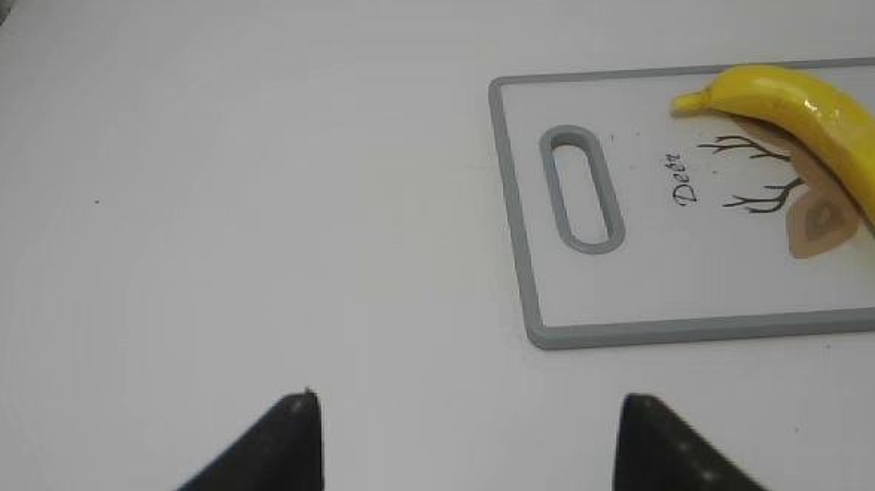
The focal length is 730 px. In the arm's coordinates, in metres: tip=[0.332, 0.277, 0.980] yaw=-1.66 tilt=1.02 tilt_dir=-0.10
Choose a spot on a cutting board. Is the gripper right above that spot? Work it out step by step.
Cutting board: at (689, 328)
Where the gripper would land: below the image
Error right in the image ≈ 0.127 m
Error up in the image ≈ 0.165 m
Image right, in the arm's axes = (cos(yaw), sin(yaw)) = (cos(-1.66), sin(-1.66)) = (-0.089, -0.996)
Image up, in the arm's axes = (-sin(yaw), cos(yaw)) = (0.996, -0.089)
Move = error right × image right + error up × image up = 0.127 × (-0.089, -0.996) + 0.165 × (0.996, -0.089) = (0.153, -0.141) m
New position = tip + move = (0.332, 0.277) + (0.153, -0.141) = (0.485, 0.136) m
Length of the move = √(0.153² + (-0.141)²) = 0.208 m
Lined up (within 0.02 m)? 0.208 ≥ 0.02, so no
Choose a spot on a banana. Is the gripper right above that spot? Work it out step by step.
Banana: at (831, 145)
Where the gripper would land: below the image
Error right in the image ≈ 0.231 m
Error up in the image ≈ 0.287 m
Image right, in the arm's axes = (cos(yaw), sin(yaw)) = (cos(-1.66), sin(-1.66)) = (-0.089, -0.996)
Image up, in the arm's axes = (-sin(yaw), cos(yaw)) = (0.996, -0.089)
Move = error right × image right + error up × image up = 0.231 × (-0.089, -0.996) + 0.287 × (0.996, -0.089) = (0.265, -0.256) m
New position = tip + move = (0.332, 0.277) + (0.265, -0.256) = (0.597, 0.021) m
Length of the move = √(0.265² + (-0.256)²) = 0.368 m
Lined up (within 0.02 m)? 0.368 ≥ 0.02, so no
